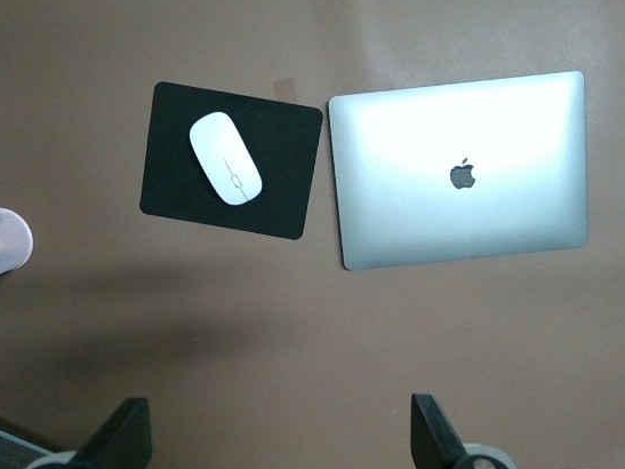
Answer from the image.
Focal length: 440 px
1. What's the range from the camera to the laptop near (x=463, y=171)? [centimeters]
53.1 centimeters
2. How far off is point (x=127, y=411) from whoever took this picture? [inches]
5.4 inches
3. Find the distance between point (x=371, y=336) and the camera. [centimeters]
56.6 centimeters
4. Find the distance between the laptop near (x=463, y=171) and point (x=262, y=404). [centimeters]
39.1 centimeters
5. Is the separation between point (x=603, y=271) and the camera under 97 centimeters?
yes
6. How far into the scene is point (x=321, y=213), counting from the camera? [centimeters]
54.6 centimeters
